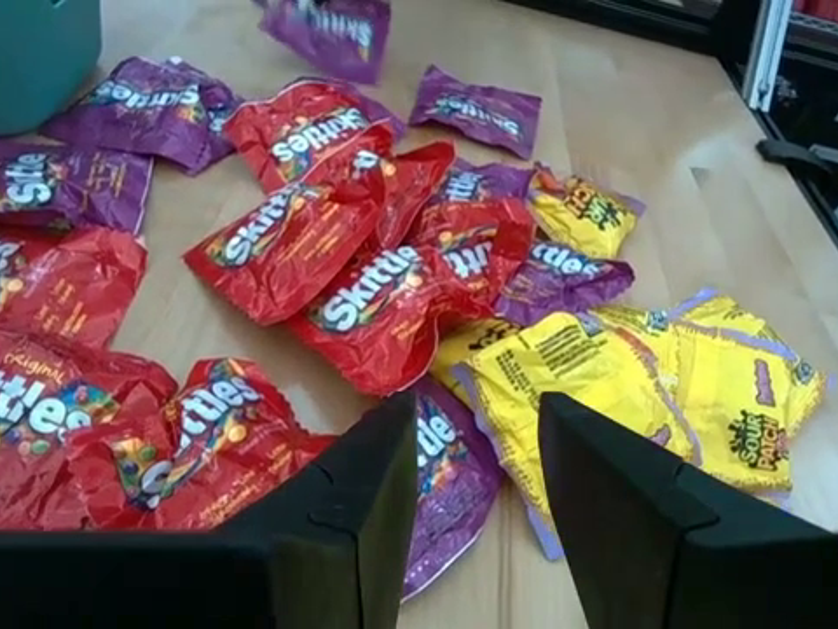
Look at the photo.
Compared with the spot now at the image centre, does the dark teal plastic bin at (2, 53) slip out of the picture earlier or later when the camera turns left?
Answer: later
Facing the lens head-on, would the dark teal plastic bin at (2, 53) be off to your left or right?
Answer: right
